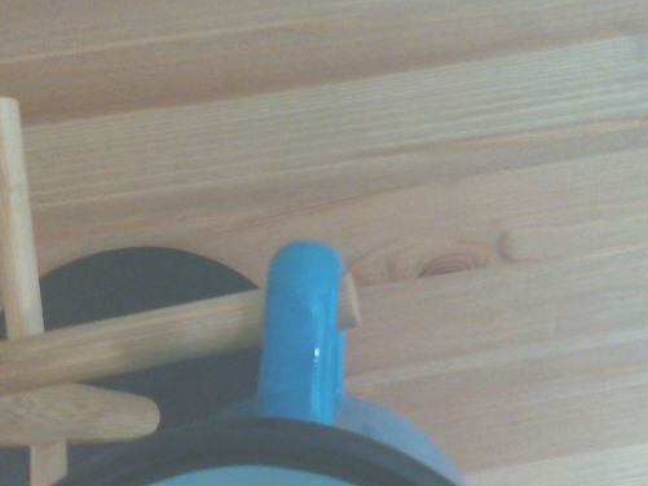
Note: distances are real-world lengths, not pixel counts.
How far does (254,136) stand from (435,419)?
6.33 inches

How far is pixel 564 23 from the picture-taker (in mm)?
402

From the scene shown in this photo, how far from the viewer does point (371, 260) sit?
37.2 cm

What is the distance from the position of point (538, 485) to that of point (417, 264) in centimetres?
11.4

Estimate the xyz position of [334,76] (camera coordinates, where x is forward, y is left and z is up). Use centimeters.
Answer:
(39.3, -0.5, 8.3)

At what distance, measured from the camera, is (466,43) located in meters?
0.398

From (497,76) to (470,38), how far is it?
24mm

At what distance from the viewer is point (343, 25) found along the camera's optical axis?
1.310 feet

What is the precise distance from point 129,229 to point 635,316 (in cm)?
24.3

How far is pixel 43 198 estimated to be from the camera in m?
0.375

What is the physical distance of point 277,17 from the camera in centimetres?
39.9

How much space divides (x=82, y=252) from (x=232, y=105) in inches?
3.98

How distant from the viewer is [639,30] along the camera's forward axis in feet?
1.319

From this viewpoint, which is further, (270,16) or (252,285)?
(270,16)

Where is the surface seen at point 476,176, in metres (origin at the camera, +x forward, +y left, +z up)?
(0.383, -0.075, 0.033)

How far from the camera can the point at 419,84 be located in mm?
393

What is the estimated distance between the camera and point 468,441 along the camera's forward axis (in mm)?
354

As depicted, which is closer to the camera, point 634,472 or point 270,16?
point 634,472

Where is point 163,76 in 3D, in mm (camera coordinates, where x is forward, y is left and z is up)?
(391, 79, 82)

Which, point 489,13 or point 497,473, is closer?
point 497,473

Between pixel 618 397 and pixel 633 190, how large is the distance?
101 millimetres
